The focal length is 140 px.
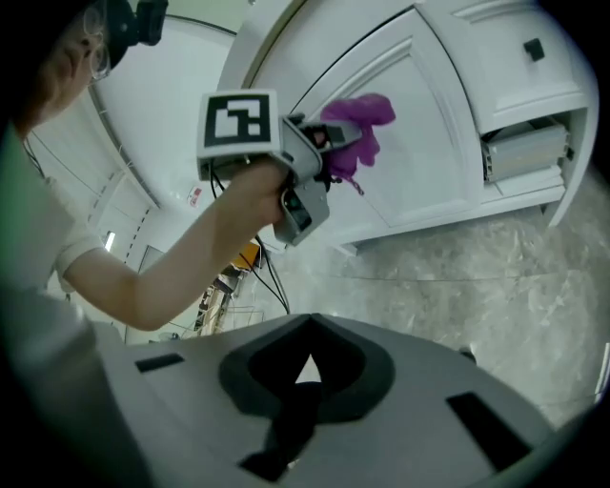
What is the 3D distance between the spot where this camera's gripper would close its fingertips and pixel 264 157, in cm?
14.2

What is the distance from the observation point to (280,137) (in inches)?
4.00

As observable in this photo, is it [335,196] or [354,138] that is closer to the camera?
[354,138]

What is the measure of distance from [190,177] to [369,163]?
1.70m

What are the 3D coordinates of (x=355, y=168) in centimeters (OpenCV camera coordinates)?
(6.4, -10.5, 18.4)

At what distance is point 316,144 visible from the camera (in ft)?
0.44

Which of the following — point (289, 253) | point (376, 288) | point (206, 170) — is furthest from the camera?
point (289, 253)

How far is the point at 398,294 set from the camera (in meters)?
0.54

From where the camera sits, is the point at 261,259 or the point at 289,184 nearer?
the point at 289,184

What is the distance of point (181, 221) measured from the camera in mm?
2787

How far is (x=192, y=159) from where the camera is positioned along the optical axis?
1.04 m

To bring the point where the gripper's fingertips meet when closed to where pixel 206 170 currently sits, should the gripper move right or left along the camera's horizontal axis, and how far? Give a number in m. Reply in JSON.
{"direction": "left", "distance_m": 0.092}

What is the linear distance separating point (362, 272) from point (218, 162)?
0.76 m

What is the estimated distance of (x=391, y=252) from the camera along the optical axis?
25.34 inches

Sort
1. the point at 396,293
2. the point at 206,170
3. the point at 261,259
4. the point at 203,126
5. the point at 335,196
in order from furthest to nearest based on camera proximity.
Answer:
the point at 261,259 > the point at 396,293 > the point at 335,196 > the point at 206,170 > the point at 203,126

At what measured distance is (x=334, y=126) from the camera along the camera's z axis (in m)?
0.13

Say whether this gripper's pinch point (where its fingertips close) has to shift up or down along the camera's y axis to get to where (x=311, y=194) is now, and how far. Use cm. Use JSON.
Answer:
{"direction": "up", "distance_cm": 10.6}

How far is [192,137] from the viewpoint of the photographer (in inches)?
31.49

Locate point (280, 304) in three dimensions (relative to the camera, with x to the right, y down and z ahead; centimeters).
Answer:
(-25.9, 55.6, 124.4)

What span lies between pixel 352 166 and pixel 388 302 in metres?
0.60

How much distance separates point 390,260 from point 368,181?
0.45m

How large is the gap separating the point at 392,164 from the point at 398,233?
1.568ft

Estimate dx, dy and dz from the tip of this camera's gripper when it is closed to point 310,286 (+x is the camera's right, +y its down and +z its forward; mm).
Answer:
(15, 263, 930)

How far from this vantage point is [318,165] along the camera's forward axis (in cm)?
12.5

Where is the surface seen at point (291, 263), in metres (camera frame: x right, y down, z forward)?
(-0.178, 0.199, 1.414)

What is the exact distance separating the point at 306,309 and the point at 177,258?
3.155 feet

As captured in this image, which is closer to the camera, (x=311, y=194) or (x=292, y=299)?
(x=311, y=194)
